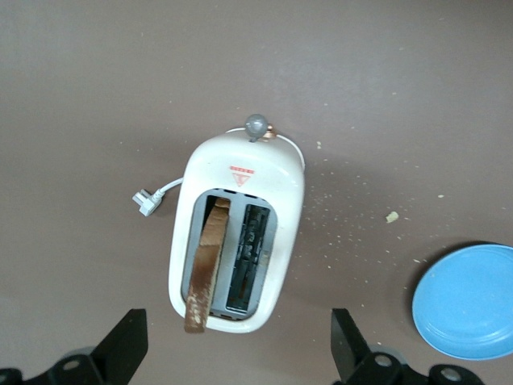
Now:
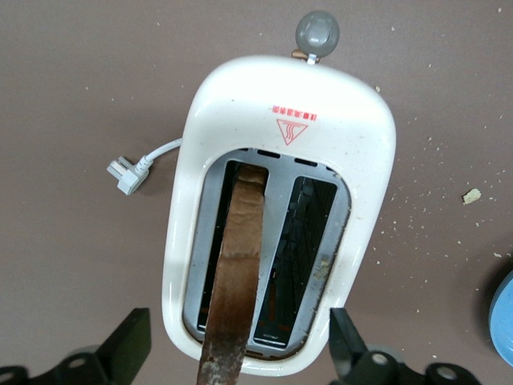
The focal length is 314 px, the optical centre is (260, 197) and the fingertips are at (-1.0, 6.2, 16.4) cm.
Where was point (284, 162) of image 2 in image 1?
[238, 196]
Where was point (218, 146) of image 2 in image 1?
[201, 187]
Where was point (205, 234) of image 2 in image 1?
[194, 238]
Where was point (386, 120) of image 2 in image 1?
[295, 172]
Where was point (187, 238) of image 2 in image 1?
[184, 241]
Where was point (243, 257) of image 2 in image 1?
[211, 245]
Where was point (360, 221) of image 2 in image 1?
[283, 229]
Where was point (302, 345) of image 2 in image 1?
[256, 309]
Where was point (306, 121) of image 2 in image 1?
[248, 174]
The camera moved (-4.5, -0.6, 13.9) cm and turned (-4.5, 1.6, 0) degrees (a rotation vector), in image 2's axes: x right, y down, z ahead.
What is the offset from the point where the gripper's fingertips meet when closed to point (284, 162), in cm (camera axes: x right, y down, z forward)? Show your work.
Same point in image 1: (238, 196)
Lens distortion: small
Corrected for the turn = (238, 196) rotated by (4.5, -1.6, 0) degrees = (229, 171)
Parallax in x = 229 − 284 = -55 px
Pixels from centre = 229 − 260 = -31 px
Depth = (focal length × move right − pixels from centre × move ahead) ÷ parallax = (314 × (-4.5) − (-31) × 13.9) ÷ (-55) = (-1413 − (-430.9)) ÷ (-55) = -982.1 ÷ (-55) = 17.9 cm
Right of the camera = (x − centre x) × depth ÷ focal length = (284 − 260) × 17.9 ÷ 314 = 1.4 cm
Down from the camera = (y − centre y) × depth ÷ focal length = (162 − 197) × 17.9 ÷ 314 = -2.0 cm
Offset = (right, down, depth) − fingertips = (1.4, -2.0, 17.9) − (-1.0, 6.2, 16.4) = (2.4, -8.2, 1.5) cm
Would closing now pinch that exact spot? no
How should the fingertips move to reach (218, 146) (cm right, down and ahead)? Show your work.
Same point in image 1: (201, 187)
Lens distortion: small
Corrected for the turn = (201, 187) rotated by (4.5, -1.6, 0) degrees = (192, 162)
Parallax in x = 192 − 218 = -26 px
Pixels from centre = 192 − 260 = -68 px
Depth = (focal length × move right − pixels from centre × move ahead) ÷ parallax = (314 × (-4.5) − (-68) × 13.9) ÷ (-26) = (-1413 − (-945.2)) ÷ (-26) = -467.8 ÷ (-26) = 18.0 cm
Right of the camera = (x − centre x) × depth ÷ focal length = (218 − 260) × 18.0 ÷ 314 = -2.4 cm
Down from the camera = (y − centre y) × depth ÷ focal length = (146 − 197) × 18.0 ÷ 314 = -2.9 cm
Offset = (right, down, depth) − fingertips = (-2.4, -2.9, 18.0) − (-1.0, 6.2, 16.4) = (-1.4, -9.1, 1.6) cm
Would closing now pinch that exact spot? no
